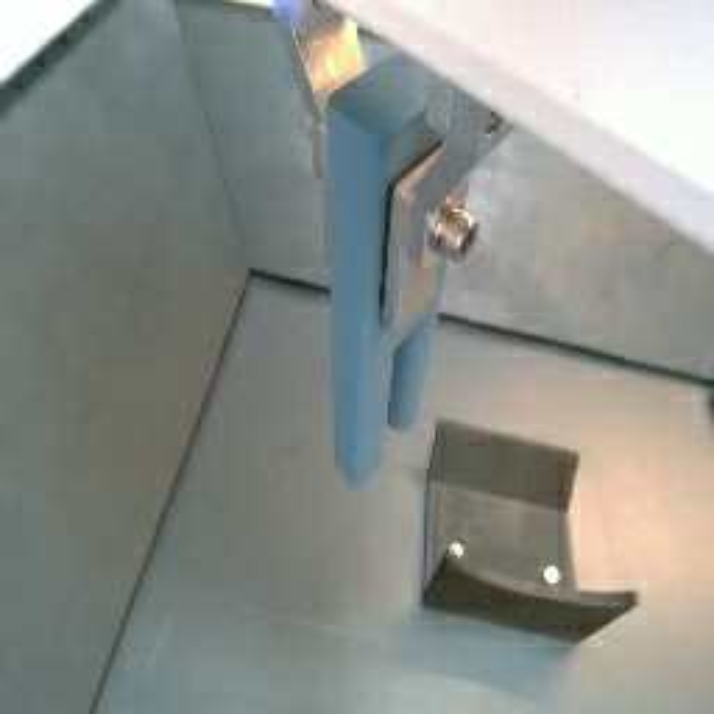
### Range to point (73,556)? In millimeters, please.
286

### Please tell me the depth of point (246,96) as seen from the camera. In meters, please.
0.454

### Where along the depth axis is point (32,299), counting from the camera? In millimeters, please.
295

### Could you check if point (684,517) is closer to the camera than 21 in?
Yes.

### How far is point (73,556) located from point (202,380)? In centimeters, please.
14.9

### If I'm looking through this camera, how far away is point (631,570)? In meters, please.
0.357

